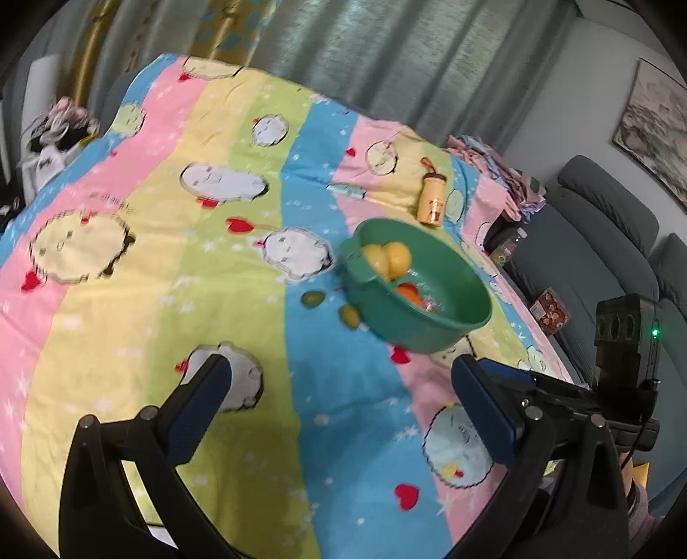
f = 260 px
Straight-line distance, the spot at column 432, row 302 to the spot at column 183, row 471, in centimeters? about 33.4 centimeters
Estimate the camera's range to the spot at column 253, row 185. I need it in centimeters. about 43.7 centimeters
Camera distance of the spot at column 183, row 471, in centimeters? about 11.5 centimeters
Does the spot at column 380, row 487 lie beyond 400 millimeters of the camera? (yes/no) no
